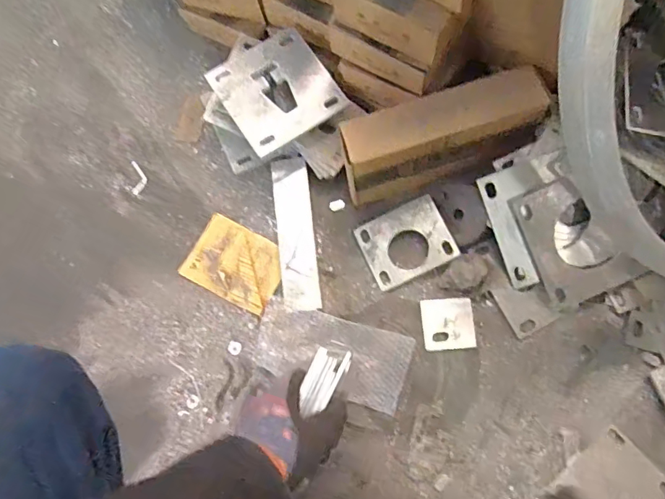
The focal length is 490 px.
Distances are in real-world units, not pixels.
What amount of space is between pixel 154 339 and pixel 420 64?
1.659 ft

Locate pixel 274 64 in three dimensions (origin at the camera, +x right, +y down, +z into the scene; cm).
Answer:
(-8.0, -26.1, 70.3)

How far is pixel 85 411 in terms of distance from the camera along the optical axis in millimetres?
404

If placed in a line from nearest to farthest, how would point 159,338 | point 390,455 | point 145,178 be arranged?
point 390,455 → point 159,338 → point 145,178

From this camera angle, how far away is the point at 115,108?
0.804 meters

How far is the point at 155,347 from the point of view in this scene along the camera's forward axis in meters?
0.696

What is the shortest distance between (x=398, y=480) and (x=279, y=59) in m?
0.588

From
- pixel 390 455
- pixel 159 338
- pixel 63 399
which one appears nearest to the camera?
pixel 63 399

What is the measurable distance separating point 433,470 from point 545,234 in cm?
34.0

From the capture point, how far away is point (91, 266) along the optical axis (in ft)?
2.376

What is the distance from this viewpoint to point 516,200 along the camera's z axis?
25.35 inches

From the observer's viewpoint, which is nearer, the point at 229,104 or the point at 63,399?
the point at 63,399

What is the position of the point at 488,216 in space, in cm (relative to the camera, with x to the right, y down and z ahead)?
(21.2, -4.5, 65.5)

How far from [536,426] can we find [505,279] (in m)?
0.194

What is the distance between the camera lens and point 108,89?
2.670 ft

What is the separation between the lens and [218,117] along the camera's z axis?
73.5cm

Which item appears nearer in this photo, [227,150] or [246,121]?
[246,121]

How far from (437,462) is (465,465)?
3.5 centimetres

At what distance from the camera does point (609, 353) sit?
636 mm

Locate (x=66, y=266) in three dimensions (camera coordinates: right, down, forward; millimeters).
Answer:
(-374, 24, 725)

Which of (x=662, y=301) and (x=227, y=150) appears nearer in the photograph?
(x=662, y=301)

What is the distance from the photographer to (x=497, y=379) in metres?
0.645

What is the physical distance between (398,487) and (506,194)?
1.327 feet
